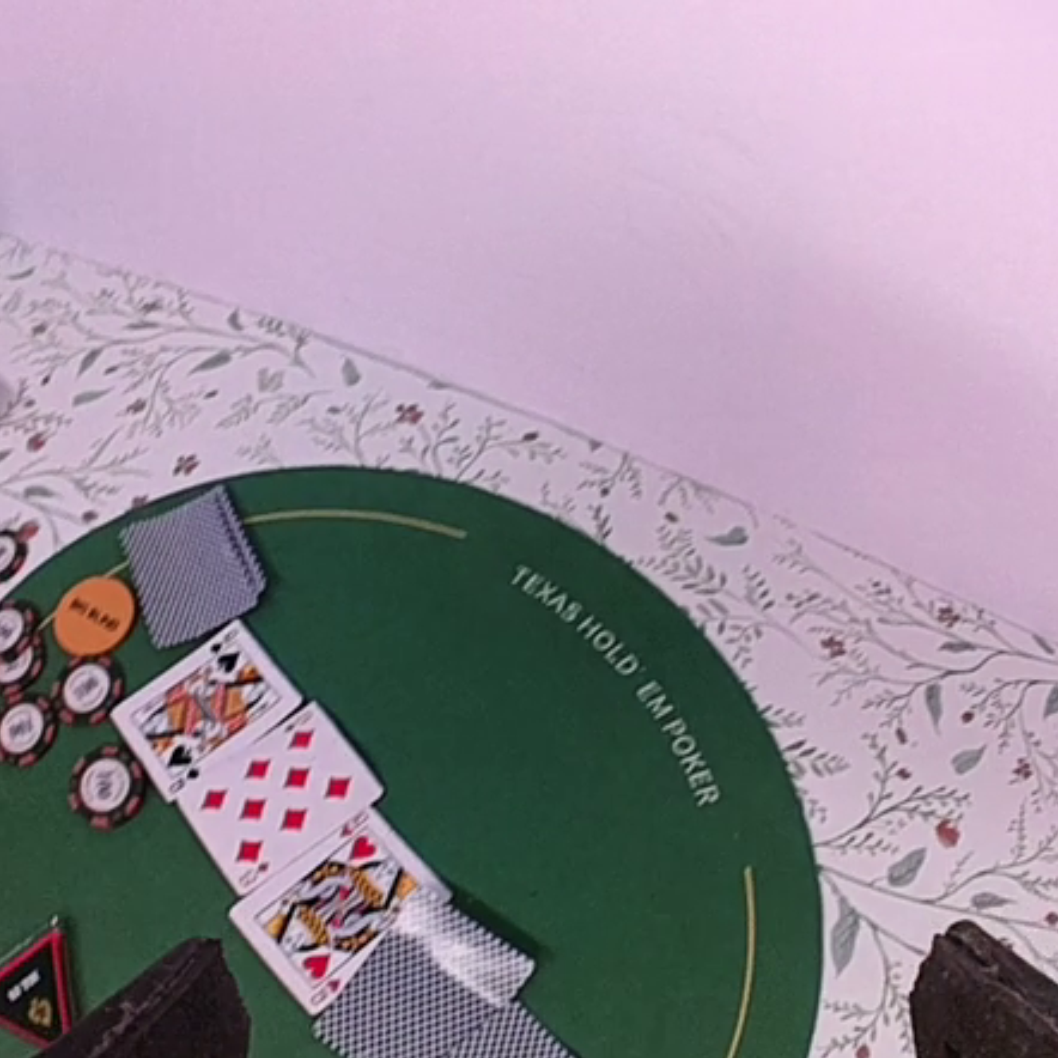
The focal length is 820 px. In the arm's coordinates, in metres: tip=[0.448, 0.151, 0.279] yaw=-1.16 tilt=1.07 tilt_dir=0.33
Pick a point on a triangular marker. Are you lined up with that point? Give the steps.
Triangular marker: at (25, 994)
Spot straight below the gripper: (490, 1050)
Error right in the picture ≈ -0.215 m
Error up in the picture ≈ -0.002 m
Picture right, in the arm's axes = (cos(yaw), sin(yaw)) = (cos(-1.16), sin(-1.16)) = (0.399, -0.917)
Picture up, in the arm's axes = (-sin(yaw), cos(yaw)) = (0.917, 0.399)
Move = error right × picture right + error up × picture up = -0.215 × (0.399, -0.917) + (-0.002) × (0.917, 0.399) = (-0.088, 0.196) m
New position = tip + move = (0.448, 0.151) + (-0.088, 0.196) = (0.360, 0.347) m
Length of the move = √((-0.088)² + 0.196²) = 0.215 m
Lined up (within 0.02 m)? 0.215 ≥ 0.02, so no
